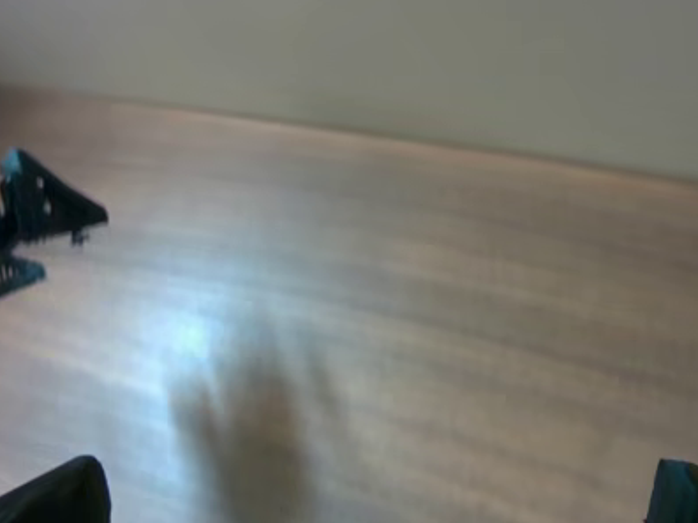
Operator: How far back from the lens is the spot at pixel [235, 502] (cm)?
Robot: 53 centimetres
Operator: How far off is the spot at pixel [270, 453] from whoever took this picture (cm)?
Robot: 55 centimetres
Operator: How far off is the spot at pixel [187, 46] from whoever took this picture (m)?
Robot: 0.71 metres
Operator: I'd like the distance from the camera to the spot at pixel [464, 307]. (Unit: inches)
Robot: 23 inches
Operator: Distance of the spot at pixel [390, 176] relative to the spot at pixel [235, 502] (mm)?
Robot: 390 millimetres
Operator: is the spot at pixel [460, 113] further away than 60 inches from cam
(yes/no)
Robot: no
